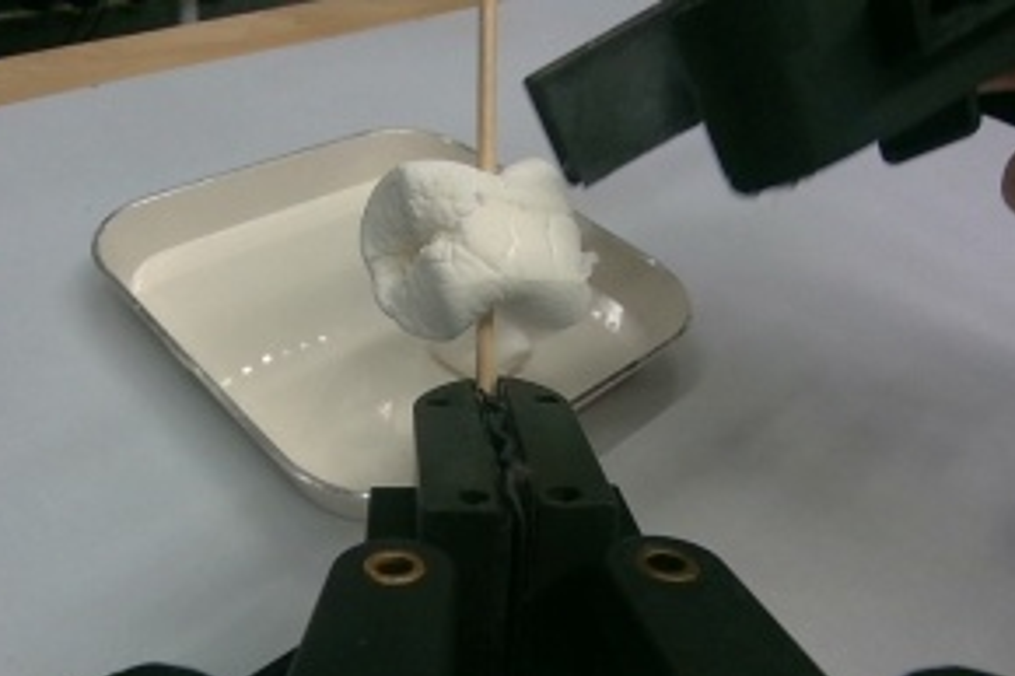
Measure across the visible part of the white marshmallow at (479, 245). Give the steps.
True size ~ 2.9 cm
Opposite edges: (477, 171), (482, 321)
Apparent size = sqrt((482 - 477)**2 + (321 - 171)**2) = 150 px
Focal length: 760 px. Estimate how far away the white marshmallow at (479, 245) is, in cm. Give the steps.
Depth = focal length * true size / apparent size = 760 * 2.9 / 150 = 14.7 cm
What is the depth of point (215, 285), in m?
0.251
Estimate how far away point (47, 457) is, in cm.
19.8
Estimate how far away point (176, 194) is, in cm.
25.6
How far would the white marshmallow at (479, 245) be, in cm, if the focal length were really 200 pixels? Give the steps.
Depth = focal length * true size / apparent size = 200 * 2.9 / 150 = 3.9 cm
